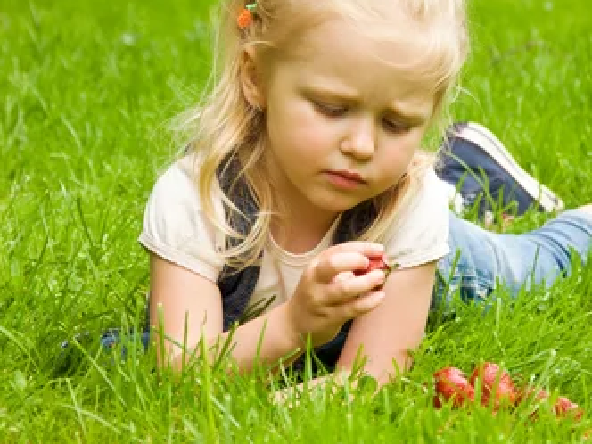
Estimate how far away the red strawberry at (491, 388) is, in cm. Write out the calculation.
Edge pixels: (483, 363), (504, 406)
Real span ≈ 7.7 cm
Span in the image = √((504 − 483)² + (406 − 363)²) = 48 px
Focal length ≈ 1470 px
Depth = focal length × real span / span in the image = 1470 × 7.7 / 48 = 235.8 cm
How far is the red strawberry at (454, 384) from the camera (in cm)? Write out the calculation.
Edge pixels: (434, 387), (474, 387)
Real span ≈ 6.4 cm
Span in the image = 474 − 434 = 40 px
Depth = focal length × real span / span in the image = 1470 × 6.4 / 40 = 235.2 cm
